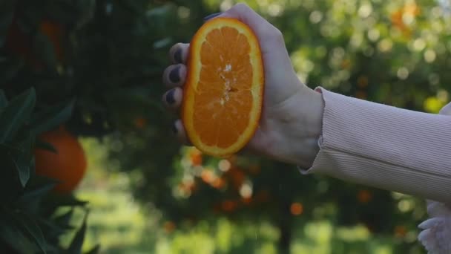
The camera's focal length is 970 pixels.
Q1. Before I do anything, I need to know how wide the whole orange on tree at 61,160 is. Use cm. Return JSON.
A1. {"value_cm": 6.3}

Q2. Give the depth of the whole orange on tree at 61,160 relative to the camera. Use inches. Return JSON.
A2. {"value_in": 37.7}

